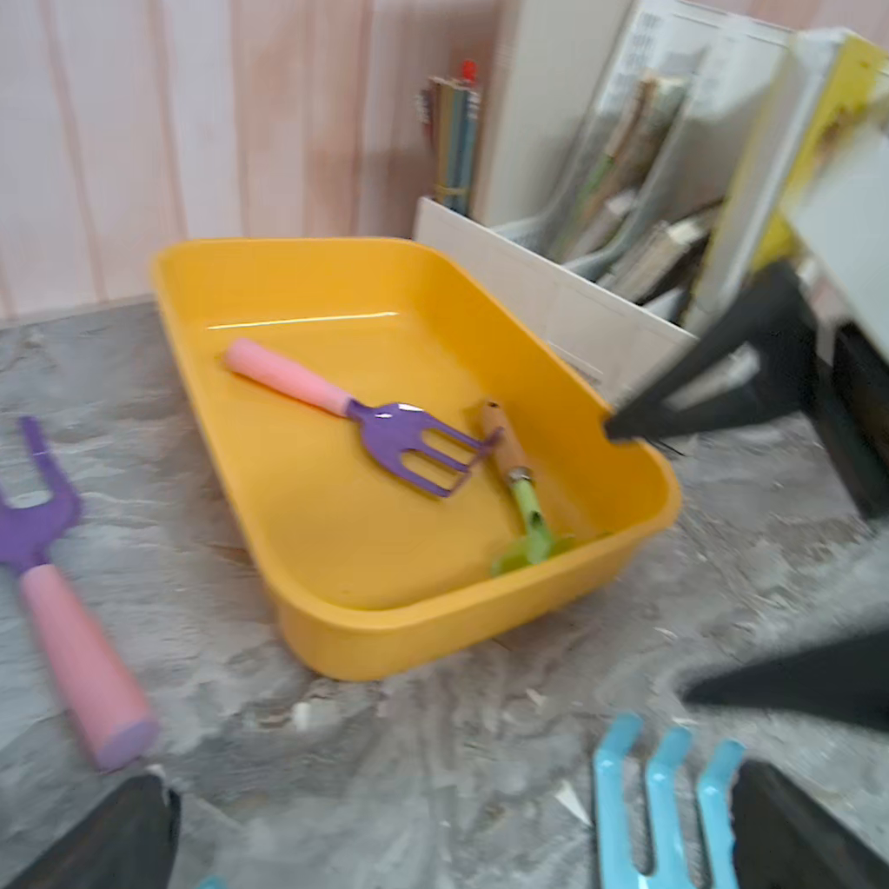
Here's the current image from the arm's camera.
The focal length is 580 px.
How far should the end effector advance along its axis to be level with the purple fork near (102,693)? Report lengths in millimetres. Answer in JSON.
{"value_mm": 111}
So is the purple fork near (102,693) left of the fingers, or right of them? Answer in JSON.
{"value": "left"}
